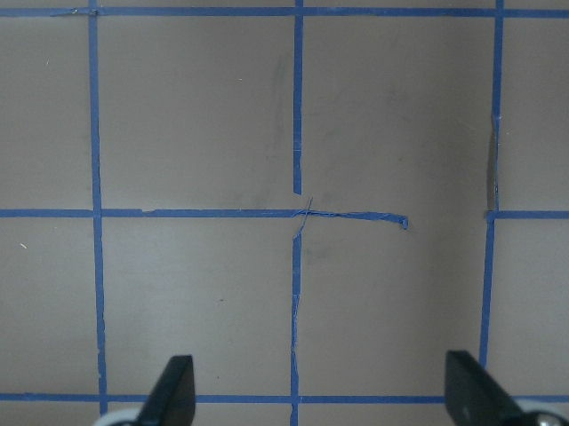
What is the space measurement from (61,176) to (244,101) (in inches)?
9.44

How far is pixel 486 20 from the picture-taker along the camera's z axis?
0.48 metres

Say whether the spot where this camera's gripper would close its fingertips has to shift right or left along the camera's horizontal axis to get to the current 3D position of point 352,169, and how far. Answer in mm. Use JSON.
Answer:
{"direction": "right", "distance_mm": 68}

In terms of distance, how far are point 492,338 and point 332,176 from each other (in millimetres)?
289

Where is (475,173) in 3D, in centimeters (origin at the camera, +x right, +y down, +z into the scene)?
(22.9, -4.9, 49.7)

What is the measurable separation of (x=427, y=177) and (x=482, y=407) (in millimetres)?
409

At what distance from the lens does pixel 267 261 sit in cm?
50.9

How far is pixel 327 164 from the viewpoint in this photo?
0.50 metres

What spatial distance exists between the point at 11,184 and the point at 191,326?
0.28m

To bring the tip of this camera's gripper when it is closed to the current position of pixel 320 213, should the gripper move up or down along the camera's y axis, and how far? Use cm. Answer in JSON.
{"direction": "up", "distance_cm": 5.9}

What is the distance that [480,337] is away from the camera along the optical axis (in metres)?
0.52

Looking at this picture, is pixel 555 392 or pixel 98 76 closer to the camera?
pixel 98 76

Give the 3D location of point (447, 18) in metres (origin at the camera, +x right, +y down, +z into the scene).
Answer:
(0.188, -0.229, 0.479)

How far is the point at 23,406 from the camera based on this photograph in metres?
0.53

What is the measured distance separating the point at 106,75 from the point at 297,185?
0.26m

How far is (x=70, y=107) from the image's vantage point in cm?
49.1

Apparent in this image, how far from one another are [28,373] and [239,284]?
297 millimetres

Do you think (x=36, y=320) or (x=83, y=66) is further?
(x=36, y=320)

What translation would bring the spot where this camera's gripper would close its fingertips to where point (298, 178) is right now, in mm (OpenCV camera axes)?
(3, -101, 338)

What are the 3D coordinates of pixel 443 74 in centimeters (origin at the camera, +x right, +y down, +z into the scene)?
(18.6, -16.5, 48.6)

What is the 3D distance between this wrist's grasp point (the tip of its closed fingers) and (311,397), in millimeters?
407

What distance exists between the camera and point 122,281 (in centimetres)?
51.2

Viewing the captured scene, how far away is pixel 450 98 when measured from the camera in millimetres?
488

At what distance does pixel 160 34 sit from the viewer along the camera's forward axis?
1.579ft
